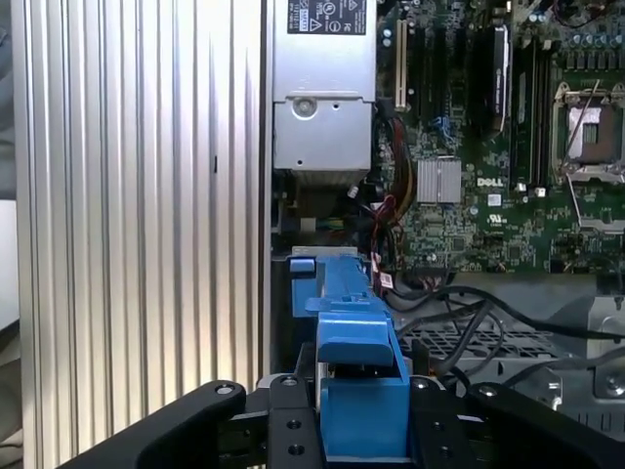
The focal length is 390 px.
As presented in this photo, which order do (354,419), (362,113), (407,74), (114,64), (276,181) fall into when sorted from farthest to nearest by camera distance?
(114,64) > (407,74) > (276,181) > (362,113) > (354,419)

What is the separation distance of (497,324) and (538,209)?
0.126 m

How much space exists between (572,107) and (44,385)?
0.631 metres

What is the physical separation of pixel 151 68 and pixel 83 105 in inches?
3.27

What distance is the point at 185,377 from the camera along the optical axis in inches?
16.46

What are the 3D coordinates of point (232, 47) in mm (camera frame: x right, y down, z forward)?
(-84, -205, 409)

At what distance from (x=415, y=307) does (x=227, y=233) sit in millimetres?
214

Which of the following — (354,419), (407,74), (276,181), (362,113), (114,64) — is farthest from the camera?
(114,64)

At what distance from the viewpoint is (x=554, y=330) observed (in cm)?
35.1

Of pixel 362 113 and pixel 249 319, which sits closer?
pixel 362 113

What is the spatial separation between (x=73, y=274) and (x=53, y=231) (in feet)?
0.170

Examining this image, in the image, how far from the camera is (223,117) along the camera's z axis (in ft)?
1.349

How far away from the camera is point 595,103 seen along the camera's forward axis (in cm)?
38.7

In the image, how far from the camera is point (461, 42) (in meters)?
0.382

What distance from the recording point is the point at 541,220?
0.394 meters

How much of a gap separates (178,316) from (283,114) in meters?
0.267

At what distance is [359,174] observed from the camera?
0.883 feet

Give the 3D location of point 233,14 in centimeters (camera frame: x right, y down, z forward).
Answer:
(-8.3, -24.1, 40.9)

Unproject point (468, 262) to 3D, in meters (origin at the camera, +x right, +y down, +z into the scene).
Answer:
(0.161, 0.023, 0.396)

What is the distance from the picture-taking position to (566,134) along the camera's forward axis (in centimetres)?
38.9

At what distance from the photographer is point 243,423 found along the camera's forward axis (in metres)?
0.100

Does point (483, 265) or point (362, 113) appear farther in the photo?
point (483, 265)

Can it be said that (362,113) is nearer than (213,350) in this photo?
Yes
